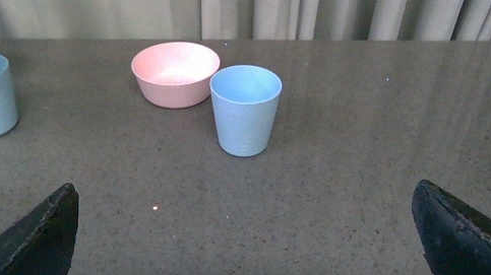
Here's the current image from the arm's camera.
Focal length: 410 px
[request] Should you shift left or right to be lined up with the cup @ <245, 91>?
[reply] Confirmed: right.
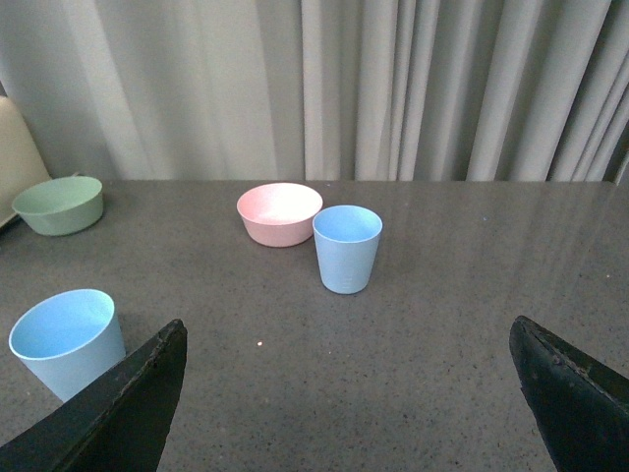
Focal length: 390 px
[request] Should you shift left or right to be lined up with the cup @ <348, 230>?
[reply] Confirmed: right.
